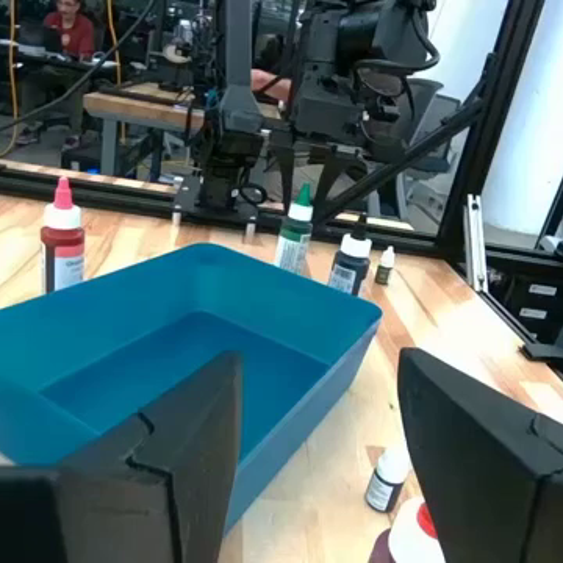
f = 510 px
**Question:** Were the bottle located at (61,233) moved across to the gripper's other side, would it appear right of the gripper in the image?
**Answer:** yes

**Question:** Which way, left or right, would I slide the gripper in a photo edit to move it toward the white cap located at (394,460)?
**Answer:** right

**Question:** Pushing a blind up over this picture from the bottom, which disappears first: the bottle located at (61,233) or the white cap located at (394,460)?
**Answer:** the white cap

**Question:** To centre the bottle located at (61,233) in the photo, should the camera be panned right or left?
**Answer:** left

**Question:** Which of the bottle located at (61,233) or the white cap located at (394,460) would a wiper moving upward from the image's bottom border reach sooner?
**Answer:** the white cap

